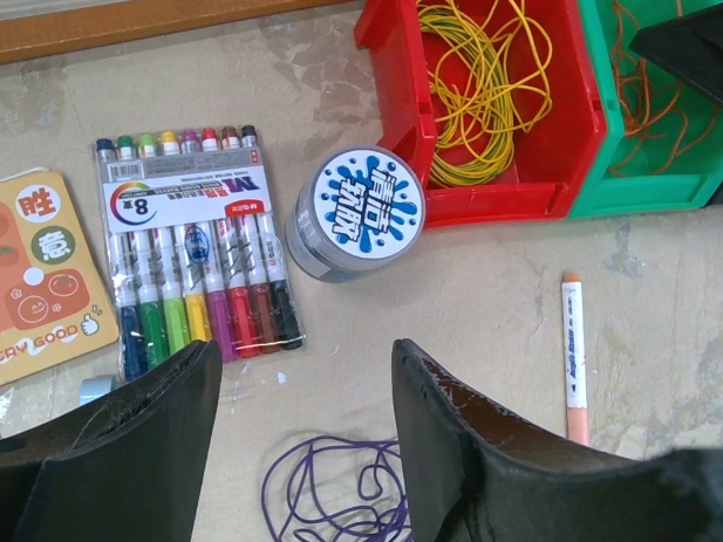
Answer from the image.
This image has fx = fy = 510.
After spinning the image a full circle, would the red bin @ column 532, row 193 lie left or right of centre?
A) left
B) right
B)
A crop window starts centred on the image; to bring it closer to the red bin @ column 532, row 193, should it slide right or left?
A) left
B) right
B)
